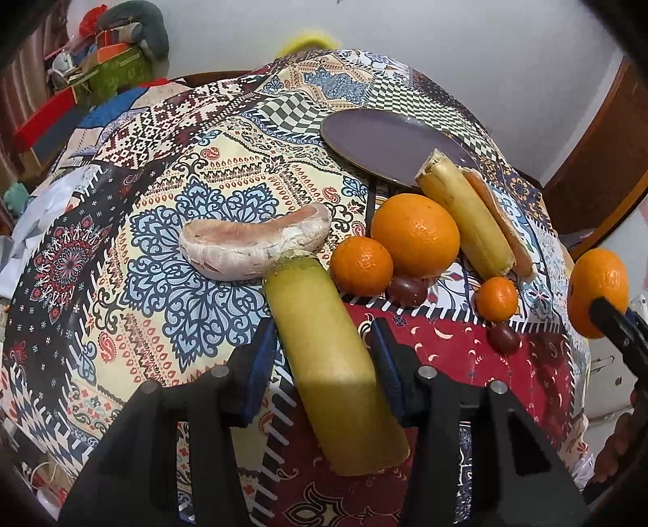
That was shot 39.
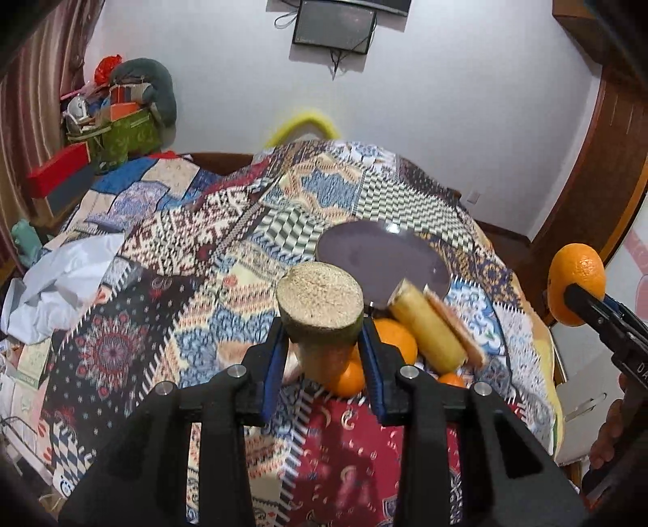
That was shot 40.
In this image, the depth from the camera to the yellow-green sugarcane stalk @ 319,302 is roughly 0.09 metres.
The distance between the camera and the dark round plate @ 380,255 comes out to 0.36 metres.
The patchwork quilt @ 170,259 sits 0.29 metres from the camera.
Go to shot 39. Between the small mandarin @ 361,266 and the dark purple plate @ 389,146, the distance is 0.19 metres.
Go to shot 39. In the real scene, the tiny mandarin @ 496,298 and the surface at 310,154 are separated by 0.20 metres, point to point.
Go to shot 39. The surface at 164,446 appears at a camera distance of 0.05 metres.
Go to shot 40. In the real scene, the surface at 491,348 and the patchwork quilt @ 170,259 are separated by 0.43 metres, point to point.
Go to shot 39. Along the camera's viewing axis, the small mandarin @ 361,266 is 0.13 metres out.
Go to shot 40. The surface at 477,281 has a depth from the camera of 0.36 metres.
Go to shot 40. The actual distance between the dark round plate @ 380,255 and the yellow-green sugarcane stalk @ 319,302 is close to 0.28 metres.
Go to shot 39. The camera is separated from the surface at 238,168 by 0.18 metres.
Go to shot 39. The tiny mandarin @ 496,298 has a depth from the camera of 0.14 metres.
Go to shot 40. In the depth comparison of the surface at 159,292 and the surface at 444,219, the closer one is the surface at 159,292.
